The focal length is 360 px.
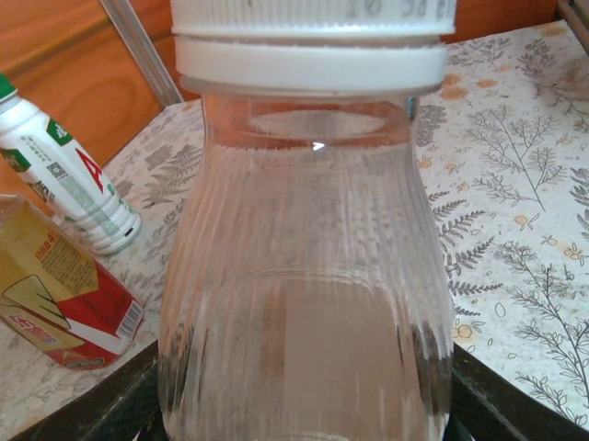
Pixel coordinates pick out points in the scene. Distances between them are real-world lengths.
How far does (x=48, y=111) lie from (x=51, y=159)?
332 millimetres

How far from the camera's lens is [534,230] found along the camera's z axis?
0.848 feet

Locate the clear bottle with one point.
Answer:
[304,303]

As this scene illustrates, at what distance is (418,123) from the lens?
0.408m

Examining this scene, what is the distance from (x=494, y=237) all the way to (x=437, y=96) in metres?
0.240

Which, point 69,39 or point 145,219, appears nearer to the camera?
point 145,219

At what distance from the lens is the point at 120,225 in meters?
0.402

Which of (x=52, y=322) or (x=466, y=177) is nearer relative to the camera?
(x=52, y=322)

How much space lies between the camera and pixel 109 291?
0.943ft

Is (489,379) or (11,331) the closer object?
(489,379)

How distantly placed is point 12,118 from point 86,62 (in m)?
0.412

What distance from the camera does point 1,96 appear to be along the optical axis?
0.311 metres

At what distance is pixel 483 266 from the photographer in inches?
9.84

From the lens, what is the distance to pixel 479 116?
0.381 m

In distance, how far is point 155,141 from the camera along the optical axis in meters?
0.642

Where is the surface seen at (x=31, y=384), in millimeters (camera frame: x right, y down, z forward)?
(-228, 143, 307)

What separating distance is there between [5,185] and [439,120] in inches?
24.15

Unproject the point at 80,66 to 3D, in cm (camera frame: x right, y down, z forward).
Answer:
(-38.9, -27.8, 64.4)
